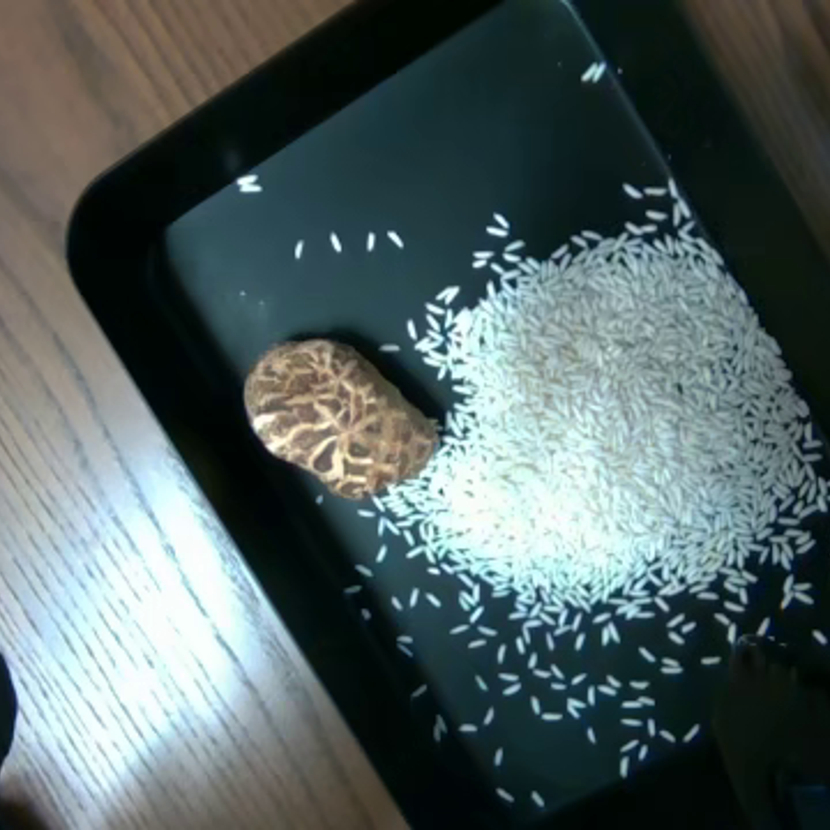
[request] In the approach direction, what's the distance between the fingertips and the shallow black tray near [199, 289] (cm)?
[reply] 18.2
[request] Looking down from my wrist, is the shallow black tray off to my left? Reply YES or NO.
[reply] YES
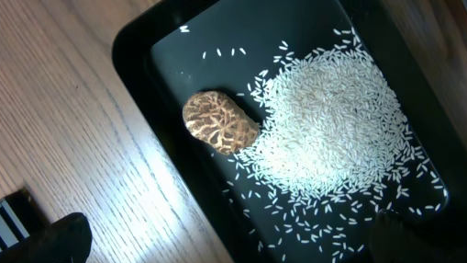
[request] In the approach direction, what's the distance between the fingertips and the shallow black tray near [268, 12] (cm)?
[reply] 19.0
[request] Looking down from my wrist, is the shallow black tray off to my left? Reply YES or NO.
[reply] NO
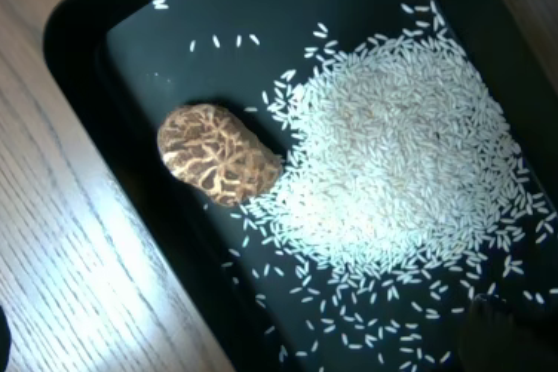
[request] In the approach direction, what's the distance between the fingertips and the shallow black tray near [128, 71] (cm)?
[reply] 18.2
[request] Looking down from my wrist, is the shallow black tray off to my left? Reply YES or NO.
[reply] YES
